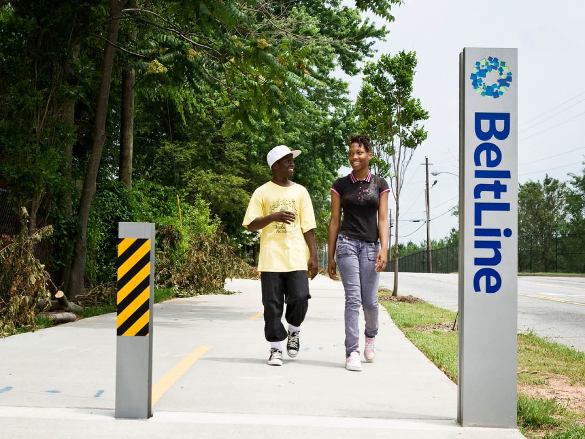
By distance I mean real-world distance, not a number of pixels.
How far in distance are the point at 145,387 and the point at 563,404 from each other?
3126 mm

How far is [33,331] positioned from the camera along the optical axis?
8227 millimetres

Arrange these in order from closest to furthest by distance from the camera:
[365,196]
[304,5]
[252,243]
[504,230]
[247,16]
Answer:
1. [504,230]
2. [365,196]
3. [247,16]
4. [304,5]
5. [252,243]

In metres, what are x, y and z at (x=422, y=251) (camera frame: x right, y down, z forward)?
(15.31, 3.78, 78.31)

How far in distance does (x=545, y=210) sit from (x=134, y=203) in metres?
66.6

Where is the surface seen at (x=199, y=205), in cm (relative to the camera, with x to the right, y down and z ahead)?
(-373, -58, 2675)

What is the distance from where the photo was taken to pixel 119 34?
13055mm

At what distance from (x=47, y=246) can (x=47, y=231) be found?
89.5 inches

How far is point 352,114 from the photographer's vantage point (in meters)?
34.8

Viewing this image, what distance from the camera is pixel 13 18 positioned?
33.5 feet

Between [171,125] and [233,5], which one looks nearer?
[233,5]

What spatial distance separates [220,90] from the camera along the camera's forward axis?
40.1 ft

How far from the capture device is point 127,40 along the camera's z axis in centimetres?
1351

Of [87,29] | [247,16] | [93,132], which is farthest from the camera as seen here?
[93,132]

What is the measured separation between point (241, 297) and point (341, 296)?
2.98 metres

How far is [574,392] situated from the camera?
5.67 m

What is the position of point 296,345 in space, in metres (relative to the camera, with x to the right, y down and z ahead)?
(0.04, 1.25, 6.61)

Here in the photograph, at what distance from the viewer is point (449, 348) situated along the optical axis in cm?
780

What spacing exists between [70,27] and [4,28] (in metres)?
0.99

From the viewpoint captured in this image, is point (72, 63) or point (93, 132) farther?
point (93, 132)

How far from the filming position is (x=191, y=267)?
15.1 m

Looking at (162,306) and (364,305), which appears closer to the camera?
(364,305)

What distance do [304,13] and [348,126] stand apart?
1158cm
